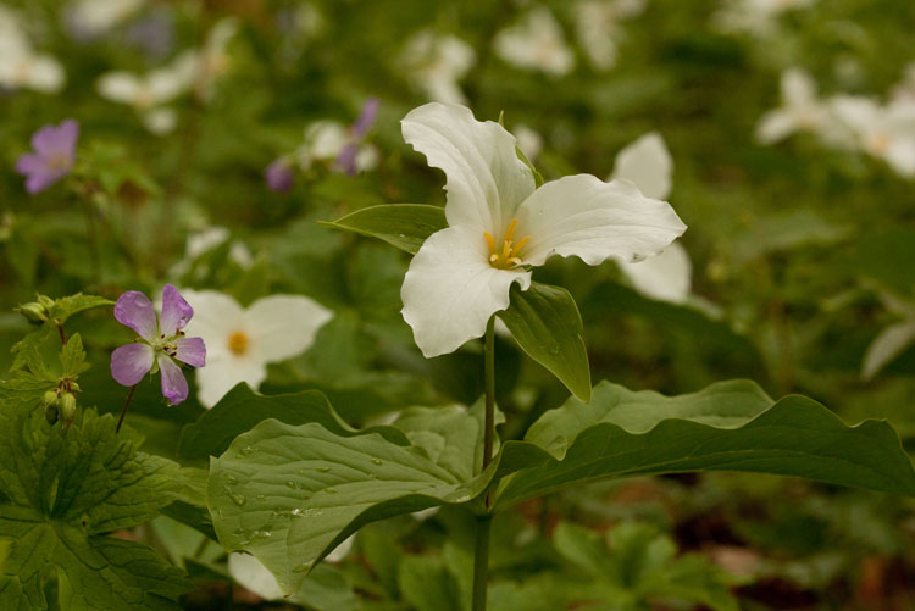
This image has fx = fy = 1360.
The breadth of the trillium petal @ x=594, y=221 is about 1.0in.
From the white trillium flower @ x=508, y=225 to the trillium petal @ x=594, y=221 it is 1.0in.
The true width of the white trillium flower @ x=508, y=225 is 2.8in.
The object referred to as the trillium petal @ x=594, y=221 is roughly 1.9in long.
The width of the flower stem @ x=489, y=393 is 0.1in.
